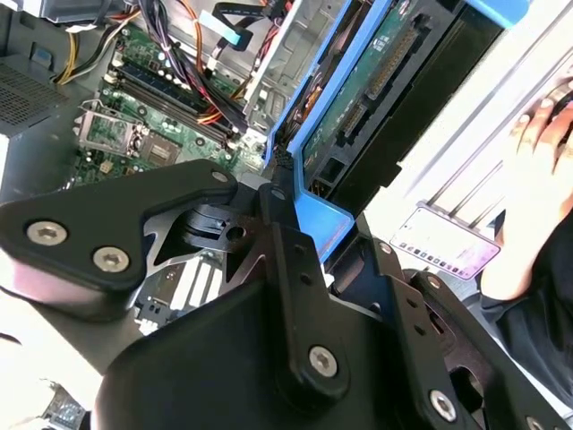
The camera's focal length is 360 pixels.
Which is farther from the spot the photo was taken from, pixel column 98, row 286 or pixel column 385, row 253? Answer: pixel column 385, row 253
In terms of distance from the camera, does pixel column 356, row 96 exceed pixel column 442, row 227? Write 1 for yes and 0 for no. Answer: 0
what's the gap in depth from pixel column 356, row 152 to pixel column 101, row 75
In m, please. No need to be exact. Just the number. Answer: 0.29
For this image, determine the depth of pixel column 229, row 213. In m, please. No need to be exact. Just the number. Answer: 0.11
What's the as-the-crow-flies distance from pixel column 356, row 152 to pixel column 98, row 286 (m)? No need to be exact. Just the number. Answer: 0.09
